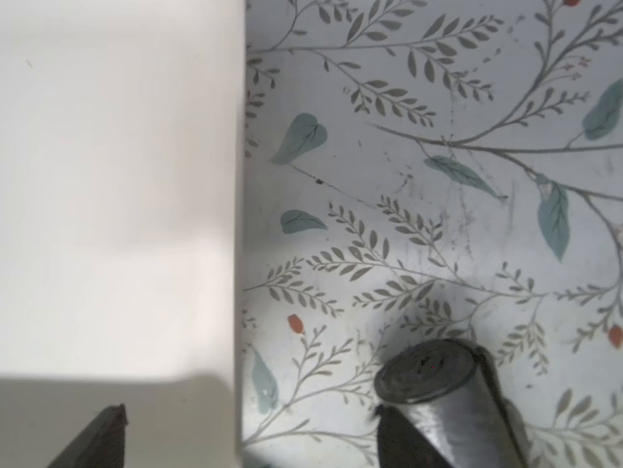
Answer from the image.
The camera's distance to the dark grey roll at (451, 396) comes out to 14.2 centimetres.
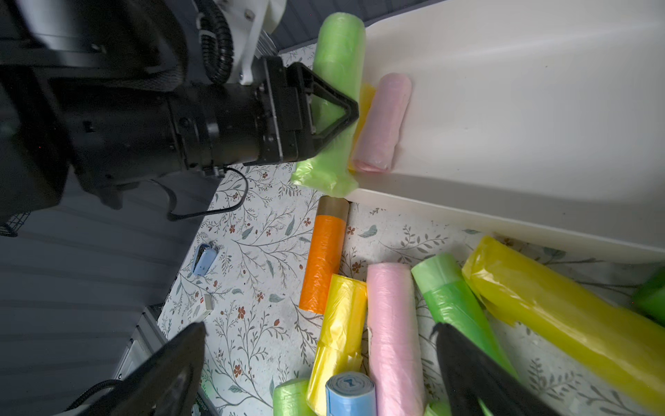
The camera's distance to the green roll at (338, 54) comes out to 21.1 centimetres.
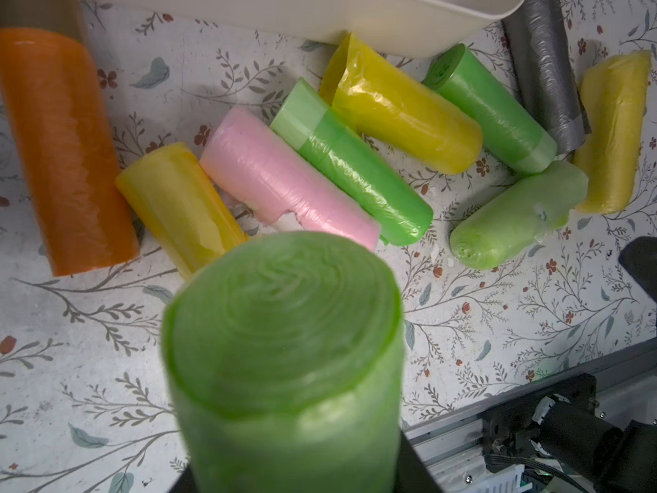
The camera's distance to the spot at (491, 263) comes out to 26.9 centimetres.
